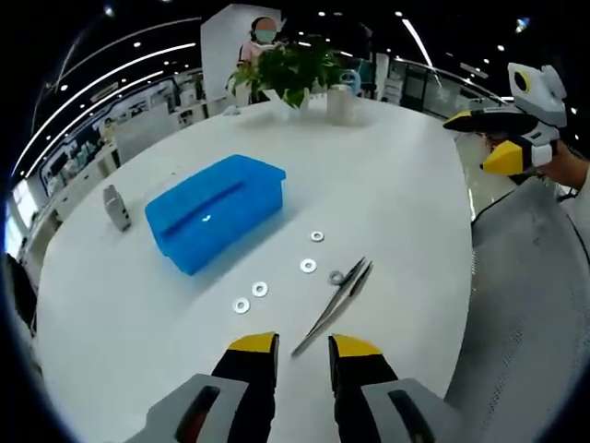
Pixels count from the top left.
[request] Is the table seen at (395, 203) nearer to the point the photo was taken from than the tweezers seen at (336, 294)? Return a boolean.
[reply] False
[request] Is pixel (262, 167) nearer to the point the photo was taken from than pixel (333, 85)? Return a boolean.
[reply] True
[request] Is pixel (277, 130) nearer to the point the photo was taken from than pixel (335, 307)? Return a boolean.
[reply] False
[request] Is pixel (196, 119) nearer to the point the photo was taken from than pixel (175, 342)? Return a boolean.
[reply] False
